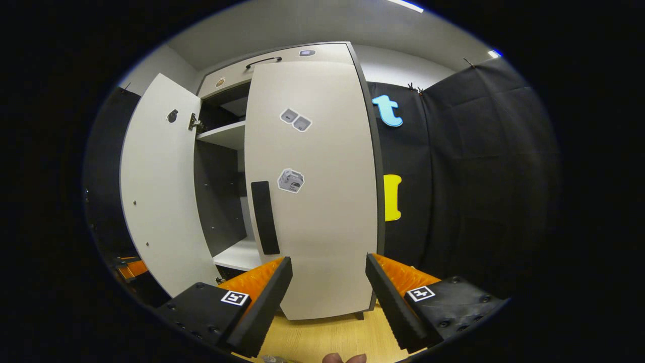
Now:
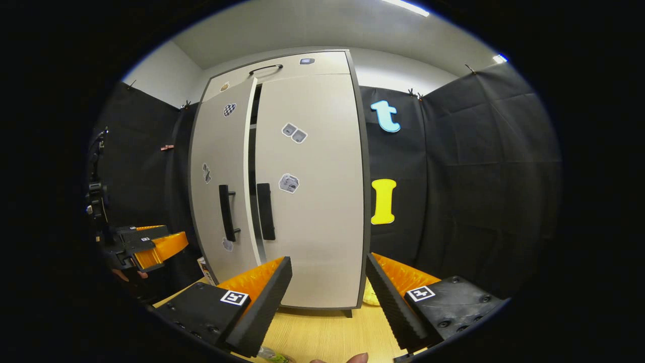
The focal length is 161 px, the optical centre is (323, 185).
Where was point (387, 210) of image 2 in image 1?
[394, 206]
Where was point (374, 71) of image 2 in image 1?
[373, 67]
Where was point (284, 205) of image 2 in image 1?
[286, 206]
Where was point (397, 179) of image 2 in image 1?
[402, 174]
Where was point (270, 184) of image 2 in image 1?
[269, 183]
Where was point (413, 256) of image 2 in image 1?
[421, 253]
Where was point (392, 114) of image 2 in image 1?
[393, 108]
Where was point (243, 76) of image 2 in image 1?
[240, 70]
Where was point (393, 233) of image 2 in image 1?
[400, 230]
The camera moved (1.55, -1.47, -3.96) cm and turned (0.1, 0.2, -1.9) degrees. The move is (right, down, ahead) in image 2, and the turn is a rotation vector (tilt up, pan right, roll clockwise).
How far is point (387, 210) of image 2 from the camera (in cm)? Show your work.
Same point in image 1: (394, 206)
Lens distortion: small
Corrected for the turn = (394, 206) rotated by (-0.1, -0.2, 1.9) degrees = (393, 209)
Disparity in x = 393 - 387 = 6 px, too small to triangulate
Depth ≈ 98.2 cm
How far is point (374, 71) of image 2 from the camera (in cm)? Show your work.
Same point in image 1: (373, 67)
Lens distortion: too large to triangulate
Depth ≈ 105.7 cm
